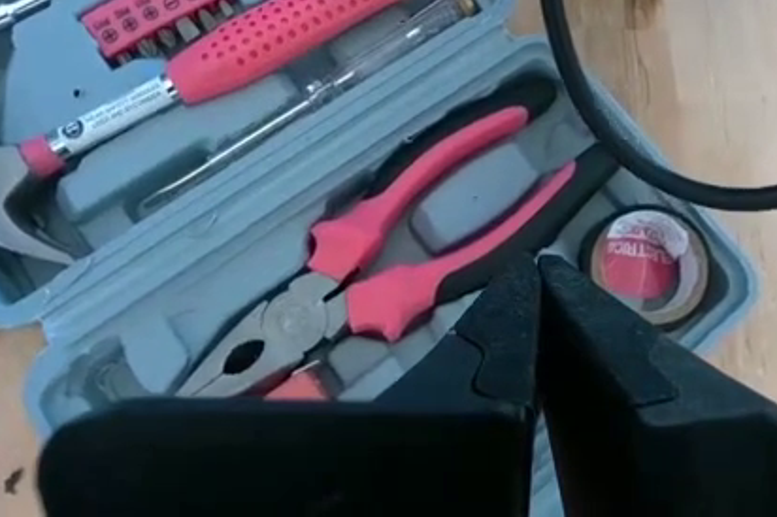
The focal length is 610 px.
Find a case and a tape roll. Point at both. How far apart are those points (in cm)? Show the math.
Case: pixel (129, 308), depth ≈ 18.2 cm
Tape roll: pixel (644, 253), depth ≈ 20.9 cm
Gap in the image plane ≈ 16.3 cm
Depth gap = 20.9 − 18.2 = 2.7 cm
Distance = √(gap in the image plane² + depth gap²) = √(16.3² + 2.7²) = 16.5 cm
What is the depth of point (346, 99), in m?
0.209
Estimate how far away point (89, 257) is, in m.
0.182
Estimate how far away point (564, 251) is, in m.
0.210
